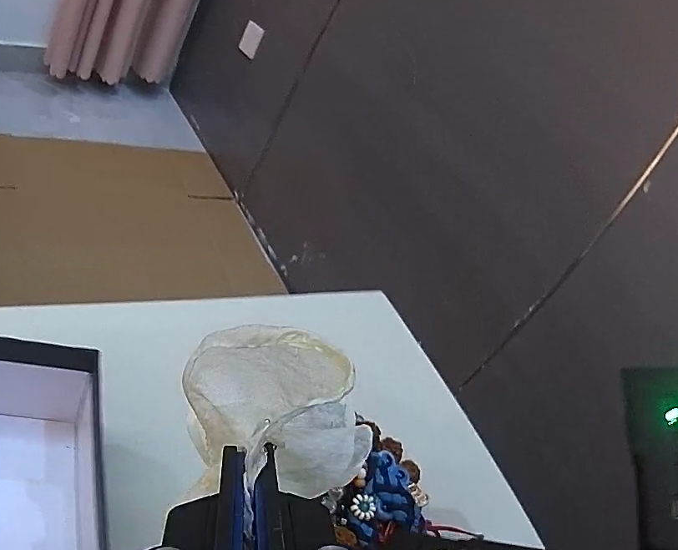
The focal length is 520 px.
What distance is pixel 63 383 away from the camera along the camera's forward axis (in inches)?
7.69

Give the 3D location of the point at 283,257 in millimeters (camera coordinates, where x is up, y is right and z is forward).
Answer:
(40, -125, 1159)

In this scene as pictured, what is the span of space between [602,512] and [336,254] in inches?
26.96

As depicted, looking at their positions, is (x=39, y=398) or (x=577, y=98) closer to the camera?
(x=39, y=398)

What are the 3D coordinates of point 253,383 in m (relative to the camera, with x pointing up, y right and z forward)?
(-0.027, -0.021, 0.123)

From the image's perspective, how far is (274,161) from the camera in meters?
1.196

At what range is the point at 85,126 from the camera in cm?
127.2

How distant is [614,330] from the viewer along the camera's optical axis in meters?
0.615

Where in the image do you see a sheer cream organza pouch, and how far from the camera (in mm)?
(267, 380), 124 mm

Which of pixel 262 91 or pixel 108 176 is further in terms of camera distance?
pixel 262 91

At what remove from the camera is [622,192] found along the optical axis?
2.007ft

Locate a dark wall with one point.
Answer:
(534, 88)

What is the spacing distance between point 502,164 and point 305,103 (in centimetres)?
52.3

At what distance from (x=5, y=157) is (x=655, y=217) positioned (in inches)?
50.60

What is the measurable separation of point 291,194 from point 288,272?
0.574 feet

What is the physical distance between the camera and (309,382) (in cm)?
12.6

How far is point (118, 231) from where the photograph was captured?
101.5cm

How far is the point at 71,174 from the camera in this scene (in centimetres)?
108.3

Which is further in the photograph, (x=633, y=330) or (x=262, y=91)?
(x=262, y=91)
